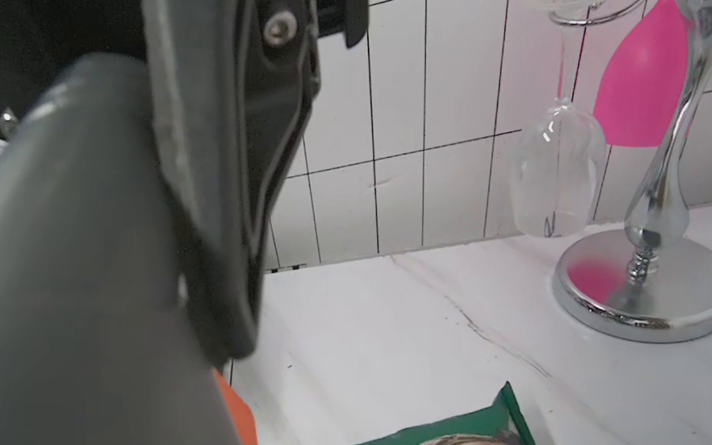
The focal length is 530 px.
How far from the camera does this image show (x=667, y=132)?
21.57 inches

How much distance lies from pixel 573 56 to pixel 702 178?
25.9 centimetres

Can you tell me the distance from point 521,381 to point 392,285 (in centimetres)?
18.8

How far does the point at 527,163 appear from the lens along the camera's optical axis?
1.737 feet

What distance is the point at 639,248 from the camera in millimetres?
612

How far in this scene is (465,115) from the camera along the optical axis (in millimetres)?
716

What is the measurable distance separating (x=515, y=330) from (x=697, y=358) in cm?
14.8

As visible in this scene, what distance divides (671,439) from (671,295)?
157 mm

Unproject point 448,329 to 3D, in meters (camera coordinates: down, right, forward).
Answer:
(0.113, 0.094, 0.611)

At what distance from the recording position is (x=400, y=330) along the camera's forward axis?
0.615 m

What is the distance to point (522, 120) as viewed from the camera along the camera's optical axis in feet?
2.394

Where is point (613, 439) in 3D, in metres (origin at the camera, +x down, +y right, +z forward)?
(0.175, 0.211, 0.491)

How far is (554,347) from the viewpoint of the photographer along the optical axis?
582 mm

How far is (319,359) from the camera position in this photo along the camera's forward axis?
58.4cm

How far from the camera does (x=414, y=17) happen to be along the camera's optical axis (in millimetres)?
651

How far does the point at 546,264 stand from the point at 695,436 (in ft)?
0.778

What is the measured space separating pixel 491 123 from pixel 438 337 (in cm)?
26.3

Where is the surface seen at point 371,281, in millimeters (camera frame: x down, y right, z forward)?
(73, 13, 690)
